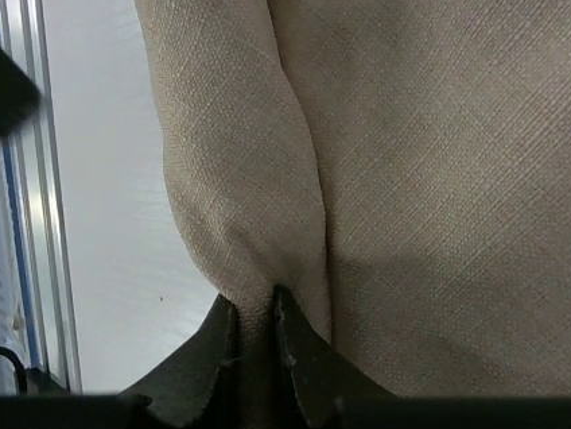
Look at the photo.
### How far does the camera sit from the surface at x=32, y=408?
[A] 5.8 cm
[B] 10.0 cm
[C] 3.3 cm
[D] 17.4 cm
C

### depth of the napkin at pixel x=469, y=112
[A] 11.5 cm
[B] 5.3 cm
A

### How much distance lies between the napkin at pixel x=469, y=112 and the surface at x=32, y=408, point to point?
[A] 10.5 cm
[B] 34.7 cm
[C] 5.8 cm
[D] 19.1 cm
A

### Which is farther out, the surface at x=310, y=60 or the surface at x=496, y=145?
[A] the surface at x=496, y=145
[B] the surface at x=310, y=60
B

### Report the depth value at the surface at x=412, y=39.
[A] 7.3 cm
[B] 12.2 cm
B

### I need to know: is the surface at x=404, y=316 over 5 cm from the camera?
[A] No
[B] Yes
B

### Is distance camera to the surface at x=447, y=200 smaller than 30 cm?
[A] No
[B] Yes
B

